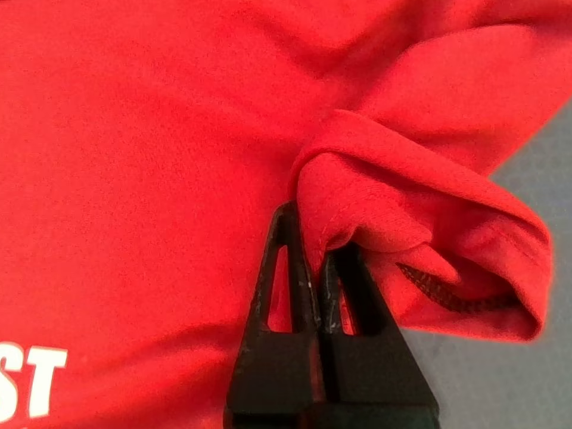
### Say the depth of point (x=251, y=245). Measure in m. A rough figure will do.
0.14

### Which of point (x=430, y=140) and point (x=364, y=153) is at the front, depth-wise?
point (x=364, y=153)

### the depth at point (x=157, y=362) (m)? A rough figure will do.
0.14

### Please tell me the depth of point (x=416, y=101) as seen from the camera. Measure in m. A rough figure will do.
0.14

